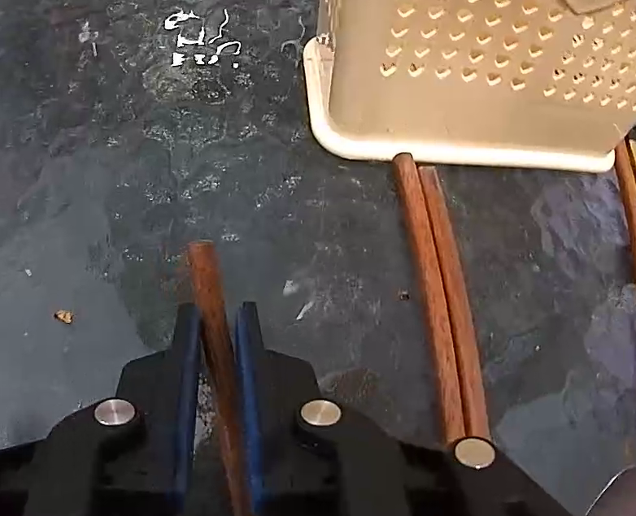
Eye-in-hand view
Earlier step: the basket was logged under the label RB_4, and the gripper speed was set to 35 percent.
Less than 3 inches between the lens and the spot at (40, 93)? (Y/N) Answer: N
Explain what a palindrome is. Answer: A palindrome is a word or phrase that reads the same forwards and backwards.
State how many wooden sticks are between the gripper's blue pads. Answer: One
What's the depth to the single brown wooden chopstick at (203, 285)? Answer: 5.4 inches
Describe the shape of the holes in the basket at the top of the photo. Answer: Heart-shaped
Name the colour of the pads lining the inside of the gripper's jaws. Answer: Blue
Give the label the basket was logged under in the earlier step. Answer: RB_4
